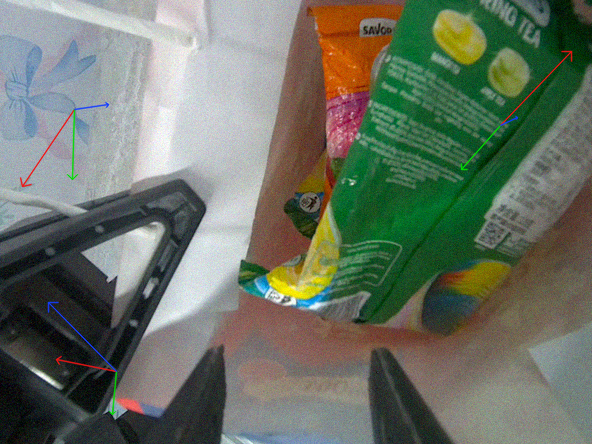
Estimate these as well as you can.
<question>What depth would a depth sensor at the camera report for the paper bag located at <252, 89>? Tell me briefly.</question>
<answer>Estimated at 120mm.</answer>
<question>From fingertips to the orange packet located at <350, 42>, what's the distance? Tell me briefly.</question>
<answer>About 106mm.</answer>
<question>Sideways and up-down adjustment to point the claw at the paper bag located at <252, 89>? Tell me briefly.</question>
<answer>14mm to the left and 58mm up, roughly.</answer>
